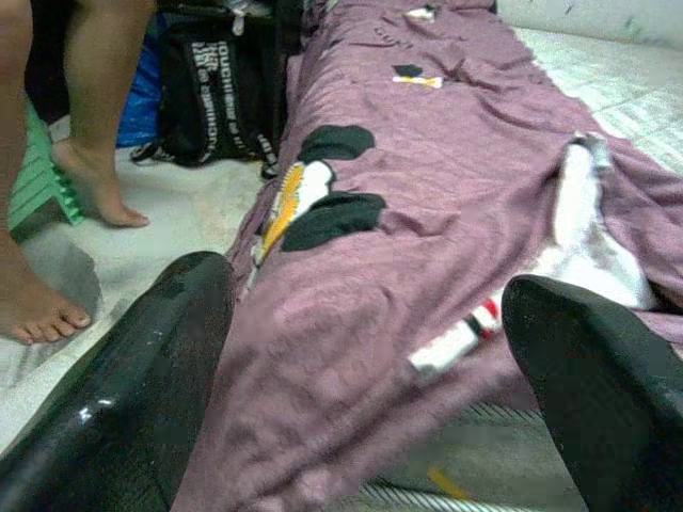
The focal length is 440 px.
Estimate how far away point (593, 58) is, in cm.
113.2
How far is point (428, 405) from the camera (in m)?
0.230
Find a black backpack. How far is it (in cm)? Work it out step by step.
Position in the image: (215, 111)
Edge pixels: (203, 164), (219, 22)
Size in pixels = √((219 − 203)² + (164 − 22)²) = 143 px
True size ≈ 36.6 cm
Distance = focal length × true size / size in pixels = 440 × 36.6 / 143 = 112.6 cm
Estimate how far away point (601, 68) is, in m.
1.048
